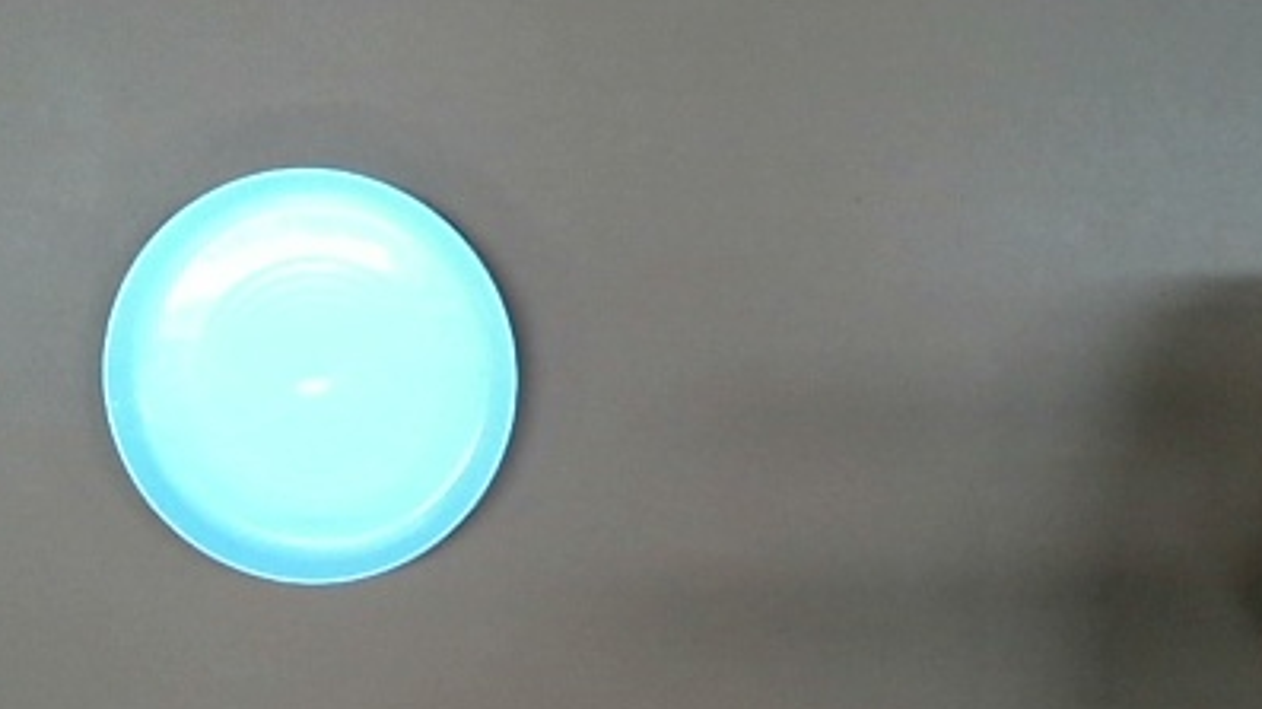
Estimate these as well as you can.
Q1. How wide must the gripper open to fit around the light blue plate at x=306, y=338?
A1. ~18.7 cm.

